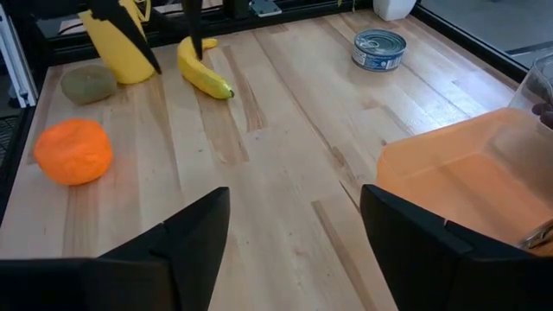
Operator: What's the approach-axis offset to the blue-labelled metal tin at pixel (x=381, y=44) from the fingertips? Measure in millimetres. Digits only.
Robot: 408
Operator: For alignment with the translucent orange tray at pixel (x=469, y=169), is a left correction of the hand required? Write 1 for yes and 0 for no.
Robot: 0
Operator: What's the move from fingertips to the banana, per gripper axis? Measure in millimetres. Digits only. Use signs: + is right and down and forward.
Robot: -110, -7, 332
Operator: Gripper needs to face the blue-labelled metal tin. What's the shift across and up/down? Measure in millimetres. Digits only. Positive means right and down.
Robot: 167, -60
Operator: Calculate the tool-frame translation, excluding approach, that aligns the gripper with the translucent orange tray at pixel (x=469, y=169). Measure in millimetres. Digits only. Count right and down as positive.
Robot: 222, 81
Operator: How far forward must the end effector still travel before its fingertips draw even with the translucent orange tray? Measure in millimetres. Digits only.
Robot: 210
